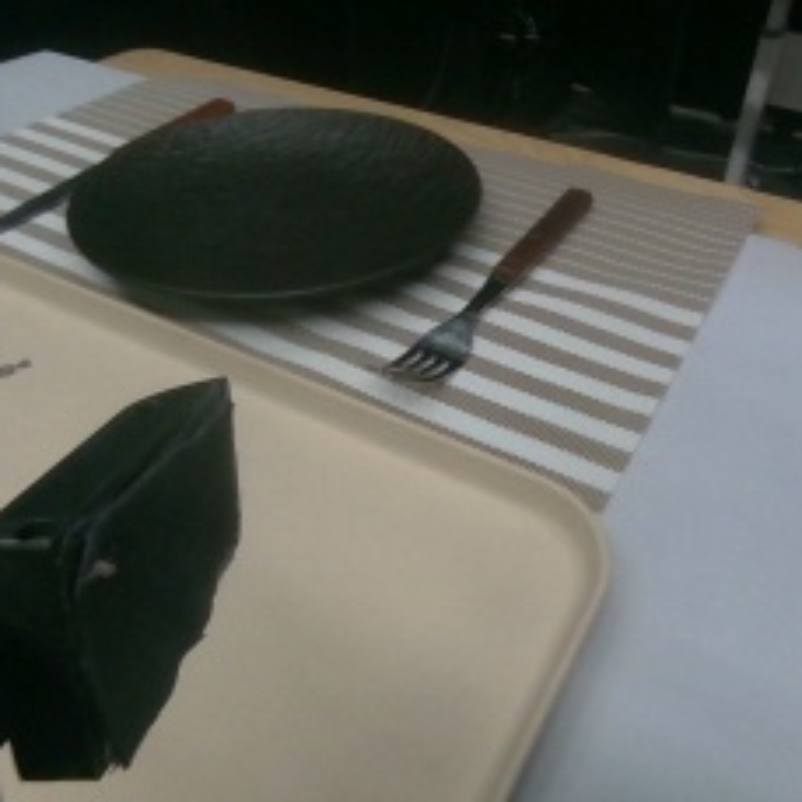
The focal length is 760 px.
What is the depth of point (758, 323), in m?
0.353
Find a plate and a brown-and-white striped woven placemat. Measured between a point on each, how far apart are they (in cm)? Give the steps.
Plate: pixel (292, 201), depth ≈ 41.5 cm
Brown-and-white striped woven placemat: pixel (548, 401), depth ≈ 30.8 cm
Gap across the image ≈ 16.6 cm
Depth gap = 41.5 - 30.8 = 10.7 cm
Distance = √(gap across the image² + depth gap²) = √(16.6² + 10.7²) = 19.7 cm
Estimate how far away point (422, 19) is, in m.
1.563
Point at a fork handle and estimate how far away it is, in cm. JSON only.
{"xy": [558, 218], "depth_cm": 40.3}
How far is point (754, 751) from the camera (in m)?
0.205
